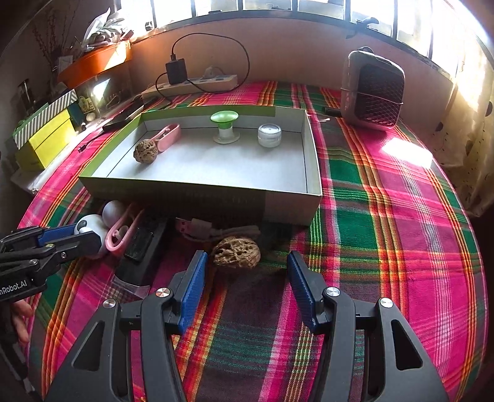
If the photo were mistakenly rotated 180 degrees and then flipped top-to-bottom, which side of centre would the white ball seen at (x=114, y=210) be on, right or left? -> right
To retreat from the white ball, should a gripper at the image's centre head left or right in the picture? -> right
